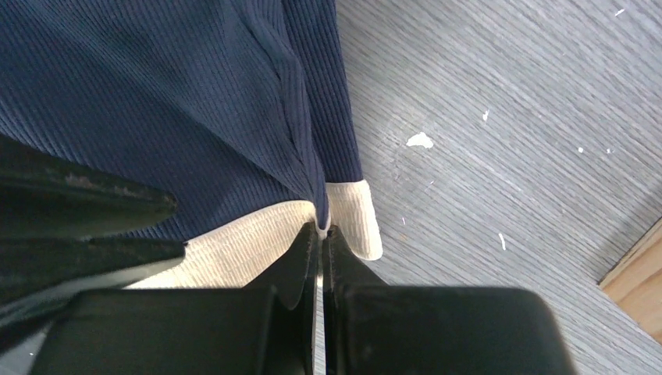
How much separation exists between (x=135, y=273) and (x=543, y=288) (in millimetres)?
183

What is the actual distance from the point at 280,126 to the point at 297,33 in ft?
0.11

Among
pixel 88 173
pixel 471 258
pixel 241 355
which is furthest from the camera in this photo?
pixel 471 258

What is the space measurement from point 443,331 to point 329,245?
8.4 cm

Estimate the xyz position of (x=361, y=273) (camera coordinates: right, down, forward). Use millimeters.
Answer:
(9, 22, 91)

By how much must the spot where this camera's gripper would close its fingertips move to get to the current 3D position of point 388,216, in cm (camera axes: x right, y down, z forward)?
(3.1, -0.7, 0.7)

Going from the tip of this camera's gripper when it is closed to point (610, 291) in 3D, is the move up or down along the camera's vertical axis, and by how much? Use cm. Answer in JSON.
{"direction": "down", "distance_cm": 3.0}

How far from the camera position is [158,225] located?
0.14 meters

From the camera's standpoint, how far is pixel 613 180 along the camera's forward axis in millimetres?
148

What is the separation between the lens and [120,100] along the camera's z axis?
130 mm

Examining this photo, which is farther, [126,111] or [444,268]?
[444,268]

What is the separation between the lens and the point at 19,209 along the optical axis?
7.1 cm

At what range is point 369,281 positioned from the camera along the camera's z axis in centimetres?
8.6

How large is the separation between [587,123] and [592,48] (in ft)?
0.10

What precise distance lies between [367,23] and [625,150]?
0.12 m

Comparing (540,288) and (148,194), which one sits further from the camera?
(540,288)

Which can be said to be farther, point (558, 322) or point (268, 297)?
point (558, 322)

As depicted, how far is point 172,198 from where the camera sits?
103 millimetres

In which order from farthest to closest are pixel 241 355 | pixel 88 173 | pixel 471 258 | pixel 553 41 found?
pixel 471 258 → pixel 553 41 → pixel 88 173 → pixel 241 355

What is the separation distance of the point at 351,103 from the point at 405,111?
0.02 meters

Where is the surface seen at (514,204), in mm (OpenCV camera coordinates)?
(86, 6, 153)

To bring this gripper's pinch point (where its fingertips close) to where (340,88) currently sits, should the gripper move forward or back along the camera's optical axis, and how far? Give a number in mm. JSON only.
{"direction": "back", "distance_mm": 19}

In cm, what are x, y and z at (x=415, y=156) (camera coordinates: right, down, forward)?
(3.8, -1.5, 14.4)

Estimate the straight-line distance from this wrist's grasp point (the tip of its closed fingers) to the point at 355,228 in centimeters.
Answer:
1.6

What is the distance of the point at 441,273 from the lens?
0.552 feet

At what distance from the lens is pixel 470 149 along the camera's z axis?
0.469 feet

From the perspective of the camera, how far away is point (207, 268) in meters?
0.15
